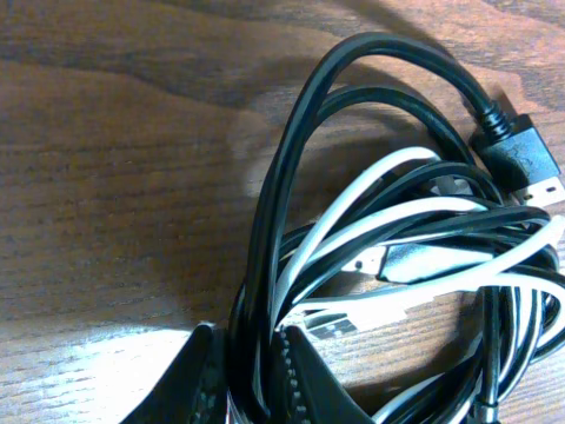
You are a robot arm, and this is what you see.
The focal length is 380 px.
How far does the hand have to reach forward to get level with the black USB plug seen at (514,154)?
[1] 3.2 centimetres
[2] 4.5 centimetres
1
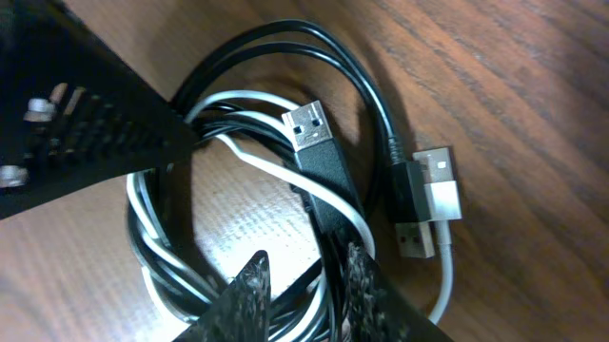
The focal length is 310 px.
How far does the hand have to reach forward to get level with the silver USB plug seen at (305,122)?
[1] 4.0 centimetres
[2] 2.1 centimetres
1
